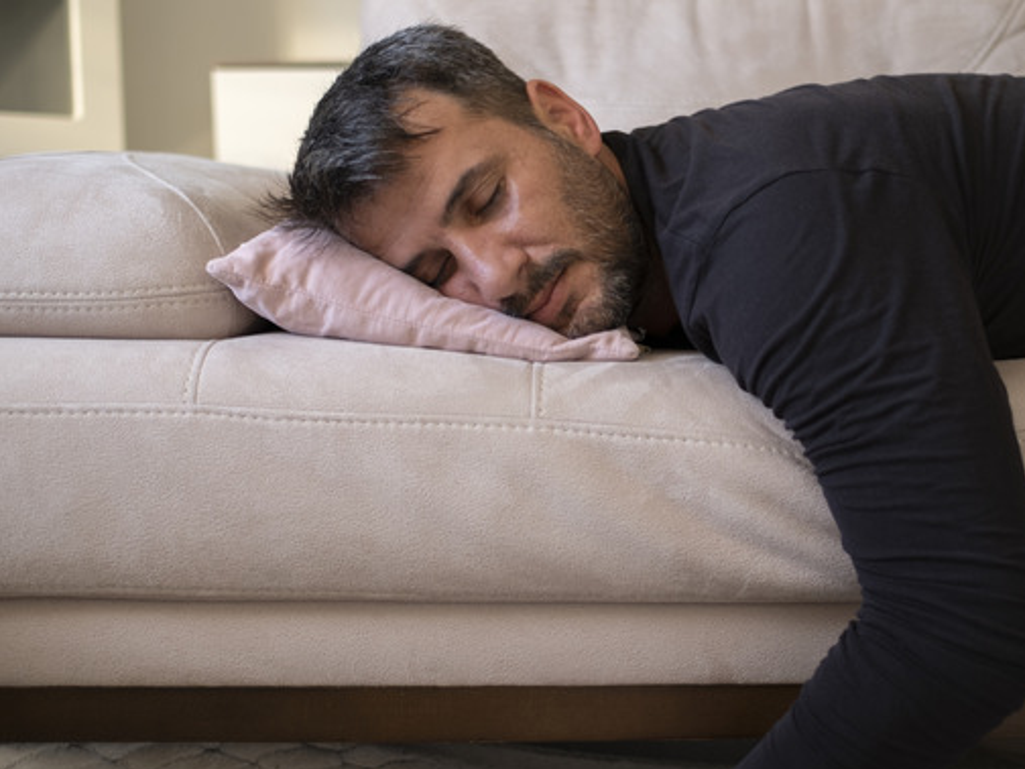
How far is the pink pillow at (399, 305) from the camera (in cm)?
112.8
